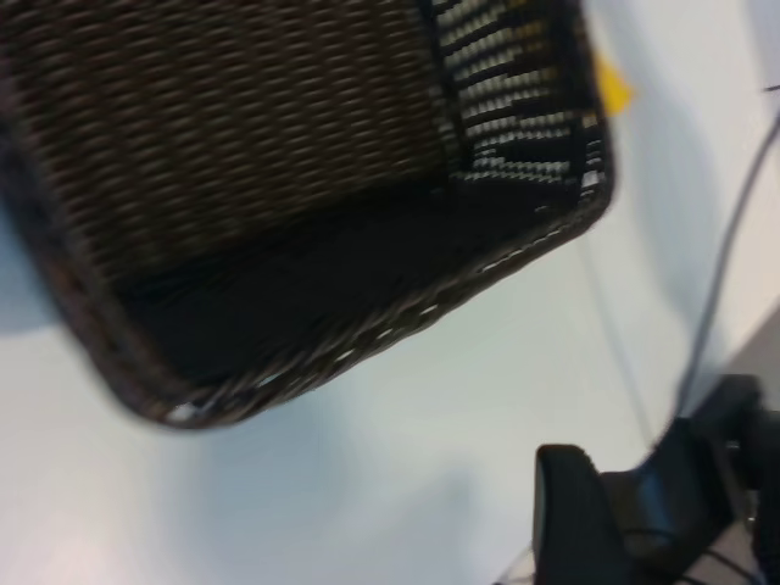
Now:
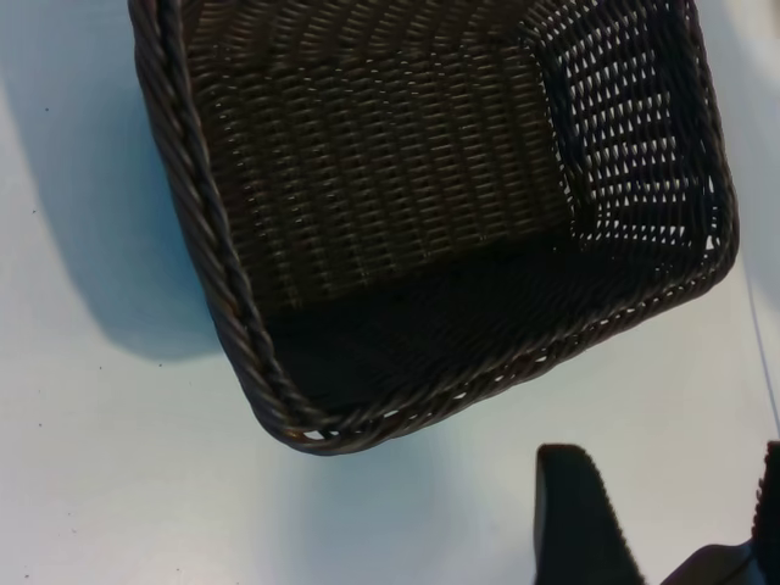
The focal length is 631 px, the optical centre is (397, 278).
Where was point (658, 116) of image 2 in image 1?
[530, 47]
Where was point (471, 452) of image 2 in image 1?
[360, 403]
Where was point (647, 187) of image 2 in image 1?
[524, 120]
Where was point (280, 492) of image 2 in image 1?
[155, 472]
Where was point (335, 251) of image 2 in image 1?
[196, 202]
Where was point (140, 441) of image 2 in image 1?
out of view
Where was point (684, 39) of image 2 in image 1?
out of view
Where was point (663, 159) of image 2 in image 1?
[538, 91]
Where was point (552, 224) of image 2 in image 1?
[431, 163]
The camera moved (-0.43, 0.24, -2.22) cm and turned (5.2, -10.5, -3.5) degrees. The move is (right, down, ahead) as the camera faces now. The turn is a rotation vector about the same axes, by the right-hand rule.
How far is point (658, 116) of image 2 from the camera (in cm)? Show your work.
Match in image 1: (530, 47)
Lens distortion: small
With the camera's turn undone = (530, 47) rotated by (-5.2, 10.5, 3.5) degrees = (664, 111)
Shift in x = 664 − 658 = 6 px, too small to triangulate
Depth by eye ≈ 35.5 cm
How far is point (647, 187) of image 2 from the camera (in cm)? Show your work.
Match in image 1: (524, 120)
Lens distortion: small
With the camera's turn undone = (524, 120) rotated by (-5.2, 10.5, 3.5) degrees = (655, 184)
Shift in x = 655 − 647 = 8 px, too small to triangulate
Depth by eye ≈ 37.0 cm
